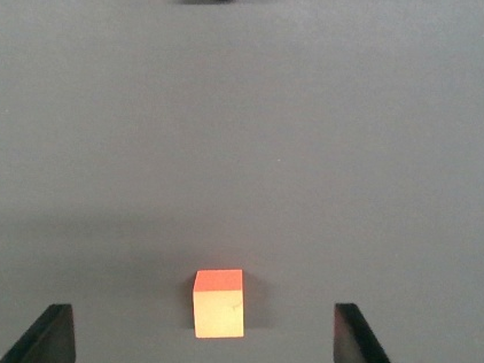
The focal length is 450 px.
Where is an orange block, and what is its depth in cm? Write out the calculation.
Position in the image: (217, 287)
Endpoints: (217, 270), (219, 337)
Size in pixels = √((219 − 217)² + (337 − 270)²) = 67 px
Actual size ≈ 8.2 cm
Distance = focal length × actual size ÷ size in pixels = 450 × 8.2 ÷ 67 = 55.1 cm
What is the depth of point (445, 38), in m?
0.536
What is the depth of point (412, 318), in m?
0.602
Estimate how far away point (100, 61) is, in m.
0.554
